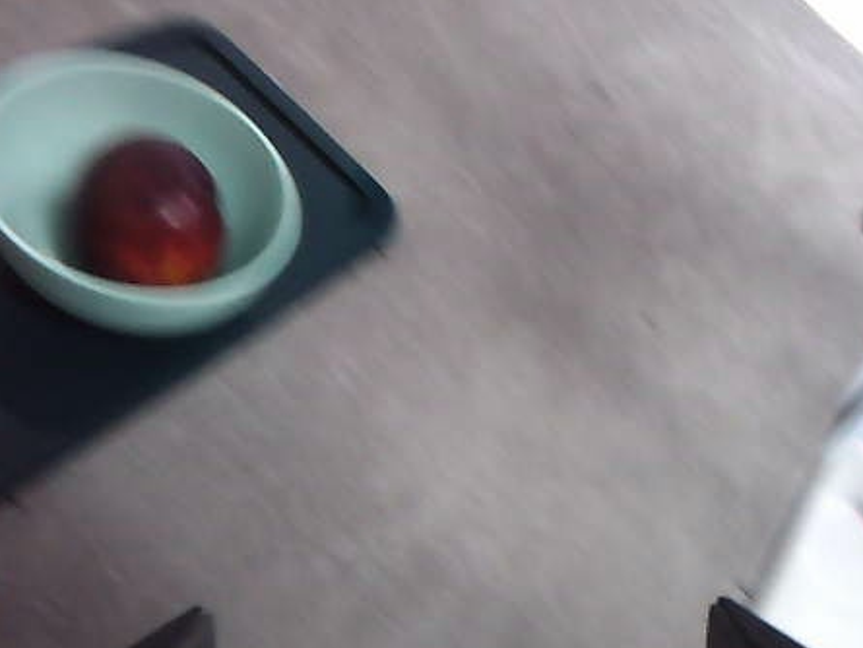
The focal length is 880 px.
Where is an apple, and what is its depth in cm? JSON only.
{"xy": [150, 222], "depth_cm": 34.3}
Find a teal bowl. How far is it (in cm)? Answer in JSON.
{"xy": [47, 113], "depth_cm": 36.5}
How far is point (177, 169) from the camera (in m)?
0.354
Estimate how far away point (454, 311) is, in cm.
45.9
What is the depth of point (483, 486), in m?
0.411
